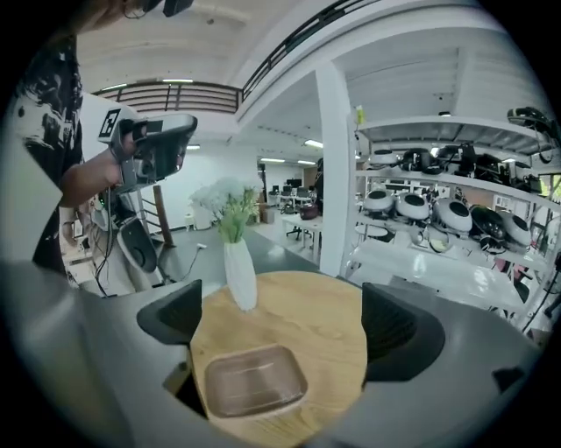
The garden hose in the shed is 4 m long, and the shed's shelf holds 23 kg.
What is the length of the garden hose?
4 m
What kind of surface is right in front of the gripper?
It is a light wooden tabletop with a visible grain.
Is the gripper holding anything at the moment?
No, it looks empty.
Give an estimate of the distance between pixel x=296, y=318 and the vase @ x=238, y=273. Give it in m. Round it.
0.2 meters
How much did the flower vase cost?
The photo can't tell me what the vase cost.
